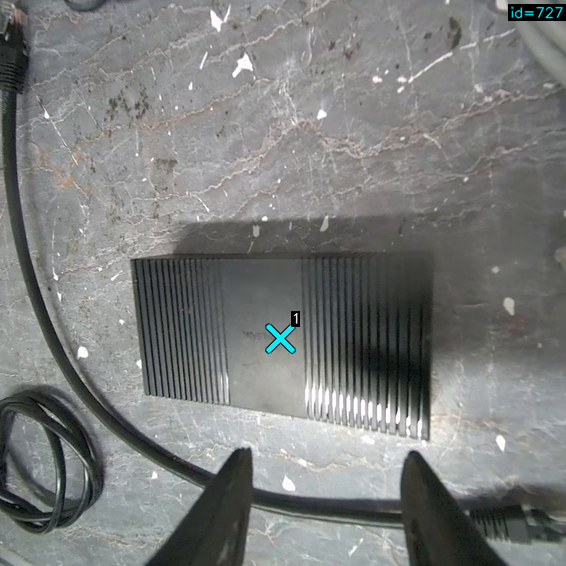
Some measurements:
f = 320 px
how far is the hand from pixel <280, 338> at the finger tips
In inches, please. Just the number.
2.1
